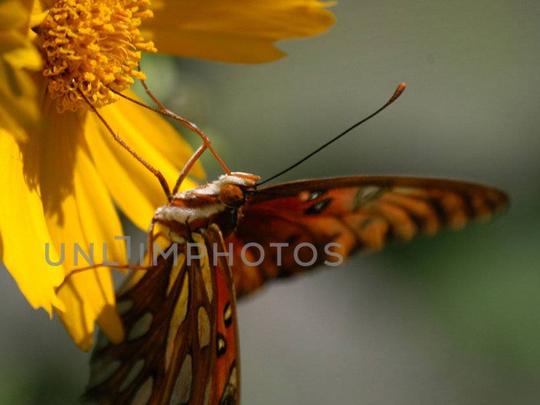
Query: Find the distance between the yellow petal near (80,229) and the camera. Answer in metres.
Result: The estimated depth of the yellow petal near (80,229) from the camera is 0.113 m.
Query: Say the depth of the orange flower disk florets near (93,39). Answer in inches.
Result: From where the picture was taken, the orange flower disk florets near (93,39) is about 4.3 in away.
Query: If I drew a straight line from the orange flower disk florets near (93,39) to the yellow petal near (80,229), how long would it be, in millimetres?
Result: The estimated distance from the yellow petal near (80,229) to the orange flower disk florets near (93,39) is 17 mm.
